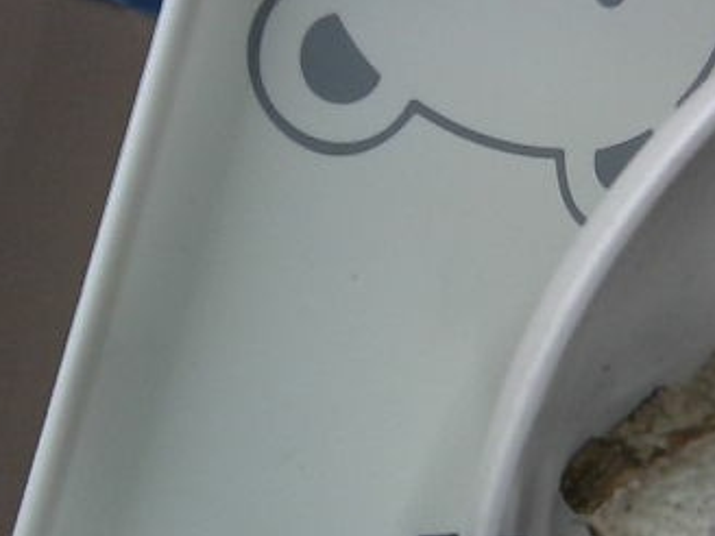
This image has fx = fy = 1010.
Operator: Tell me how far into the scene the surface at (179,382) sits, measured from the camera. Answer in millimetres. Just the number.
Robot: 195
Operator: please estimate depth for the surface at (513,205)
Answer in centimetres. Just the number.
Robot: 21.5
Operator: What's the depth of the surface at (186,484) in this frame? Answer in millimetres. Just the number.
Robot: 200
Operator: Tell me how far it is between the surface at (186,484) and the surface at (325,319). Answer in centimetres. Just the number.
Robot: 4.2
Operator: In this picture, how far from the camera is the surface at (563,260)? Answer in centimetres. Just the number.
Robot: 21.6
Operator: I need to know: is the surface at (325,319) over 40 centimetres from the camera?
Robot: No
